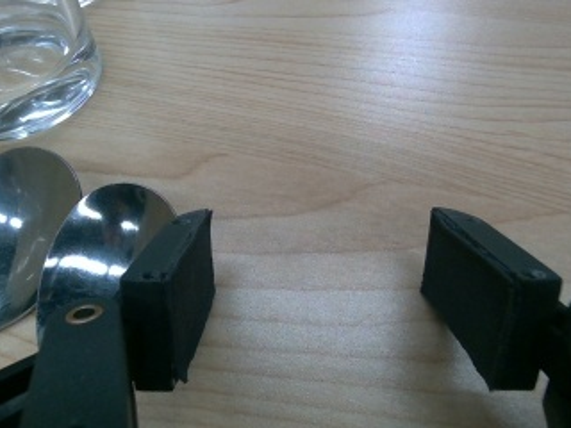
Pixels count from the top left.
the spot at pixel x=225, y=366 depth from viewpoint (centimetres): 9.7
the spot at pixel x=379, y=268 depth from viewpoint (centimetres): 11.0
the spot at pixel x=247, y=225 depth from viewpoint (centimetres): 11.8
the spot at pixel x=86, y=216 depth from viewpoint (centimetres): 9.7
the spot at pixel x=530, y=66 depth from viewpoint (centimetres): 15.1
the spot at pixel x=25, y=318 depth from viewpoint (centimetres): 10.4
